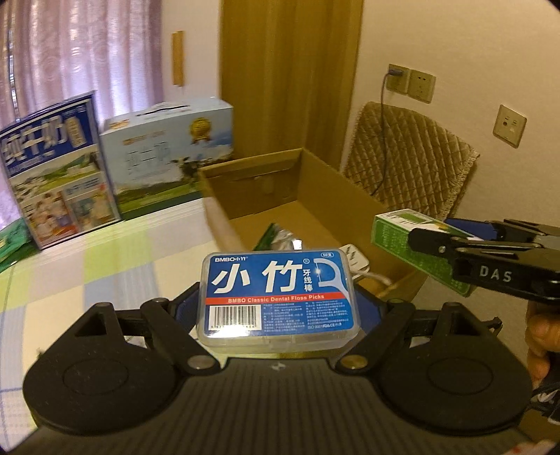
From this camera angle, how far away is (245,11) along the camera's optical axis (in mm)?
475

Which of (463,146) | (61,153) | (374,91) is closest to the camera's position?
(61,153)

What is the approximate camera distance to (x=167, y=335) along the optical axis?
0.231 ft

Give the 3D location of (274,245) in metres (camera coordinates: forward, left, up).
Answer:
(0.377, 0.006, -0.031)

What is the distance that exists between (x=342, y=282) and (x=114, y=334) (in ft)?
0.35

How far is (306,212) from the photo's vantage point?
54.4 centimetres

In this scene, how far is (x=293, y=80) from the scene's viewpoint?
0.67 meters

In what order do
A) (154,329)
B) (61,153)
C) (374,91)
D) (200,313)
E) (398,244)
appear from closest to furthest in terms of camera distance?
(154,329) → (200,313) → (398,244) → (61,153) → (374,91)

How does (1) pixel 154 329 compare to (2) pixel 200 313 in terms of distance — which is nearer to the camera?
(1) pixel 154 329

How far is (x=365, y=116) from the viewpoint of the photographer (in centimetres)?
75.2

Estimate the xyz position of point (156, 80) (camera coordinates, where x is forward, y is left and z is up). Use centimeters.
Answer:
(107.2, 61.6, 72.3)

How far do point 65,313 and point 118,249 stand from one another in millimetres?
165

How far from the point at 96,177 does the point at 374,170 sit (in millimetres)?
764

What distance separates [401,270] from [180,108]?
0.50 m

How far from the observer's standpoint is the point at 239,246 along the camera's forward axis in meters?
0.29

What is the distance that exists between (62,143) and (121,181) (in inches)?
5.87

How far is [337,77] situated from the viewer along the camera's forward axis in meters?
0.75

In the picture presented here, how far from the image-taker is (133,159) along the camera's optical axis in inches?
16.96

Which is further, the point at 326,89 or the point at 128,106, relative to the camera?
the point at 128,106

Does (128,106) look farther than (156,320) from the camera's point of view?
Yes

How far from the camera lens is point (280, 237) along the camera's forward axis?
1.269 feet

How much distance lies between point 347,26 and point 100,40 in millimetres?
1102

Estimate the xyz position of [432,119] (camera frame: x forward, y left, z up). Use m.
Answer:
(0.594, -0.427, 0.289)
